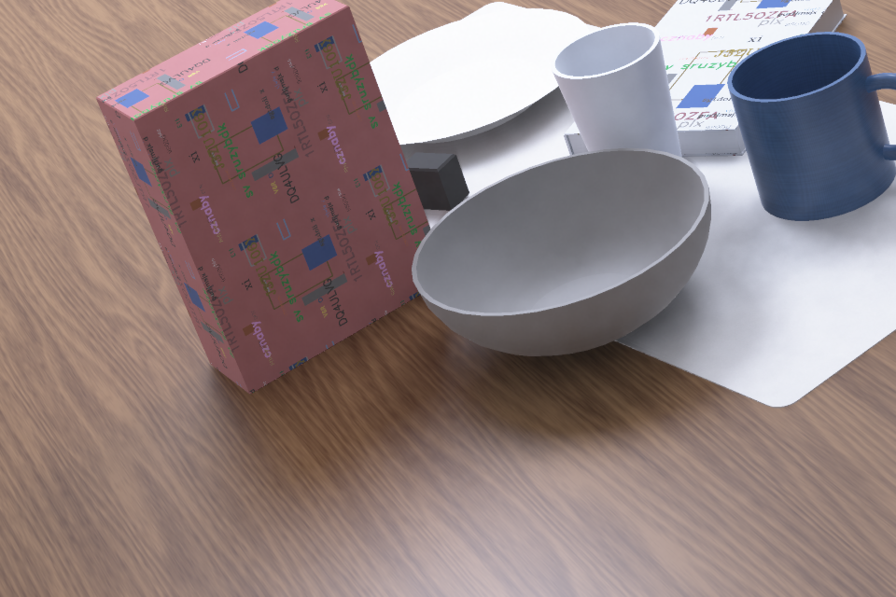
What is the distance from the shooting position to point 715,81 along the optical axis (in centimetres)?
168.3

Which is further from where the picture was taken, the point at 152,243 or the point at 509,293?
the point at 152,243

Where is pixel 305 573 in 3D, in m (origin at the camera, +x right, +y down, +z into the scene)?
(-0.080, 0.154, 1.365)

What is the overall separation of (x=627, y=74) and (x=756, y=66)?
8.4 centimetres

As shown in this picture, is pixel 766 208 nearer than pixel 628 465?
No

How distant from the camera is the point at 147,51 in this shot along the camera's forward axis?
2.137 metres

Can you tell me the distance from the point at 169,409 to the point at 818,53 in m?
0.476

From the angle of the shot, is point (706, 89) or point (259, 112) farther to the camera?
point (706, 89)

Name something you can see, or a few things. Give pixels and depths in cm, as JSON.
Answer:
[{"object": "cup", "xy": [618, 89], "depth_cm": 154.3}, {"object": "plate", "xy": [472, 73], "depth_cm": 186.6}]

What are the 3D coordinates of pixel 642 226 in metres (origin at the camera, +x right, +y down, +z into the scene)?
(0.123, -0.046, 1.542)

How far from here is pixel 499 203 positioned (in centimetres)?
156.4

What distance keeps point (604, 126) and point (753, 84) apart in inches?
3.89

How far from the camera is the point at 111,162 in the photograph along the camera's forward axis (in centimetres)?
195.1

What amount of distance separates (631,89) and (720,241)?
0.112 meters

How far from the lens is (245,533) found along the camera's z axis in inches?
55.91

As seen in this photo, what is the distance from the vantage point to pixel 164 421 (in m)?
1.564

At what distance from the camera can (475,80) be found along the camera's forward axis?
1.853m

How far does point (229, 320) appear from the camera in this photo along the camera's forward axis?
1.534 meters
